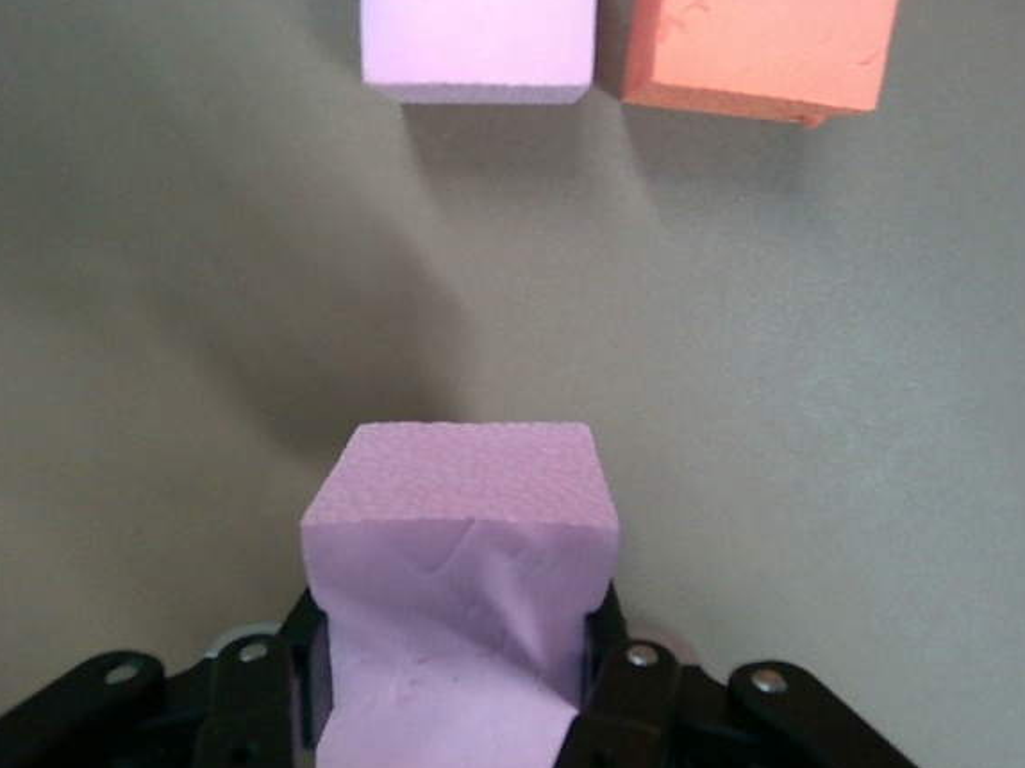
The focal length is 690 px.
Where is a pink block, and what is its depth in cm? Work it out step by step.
Position in the image: (479, 6)
Opposite edges: (359, 12), (595, 12)
Apparent size = 595 - 359 = 236 px
True size ≈ 6.0 cm
Distance = focal length × true size / apparent size = 690 × 6.0 / 236 = 17.5 cm
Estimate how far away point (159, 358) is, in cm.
25.9
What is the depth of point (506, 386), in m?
0.261
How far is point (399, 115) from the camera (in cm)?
23.6
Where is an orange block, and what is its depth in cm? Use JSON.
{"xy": [768, 9], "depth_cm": 17.4}
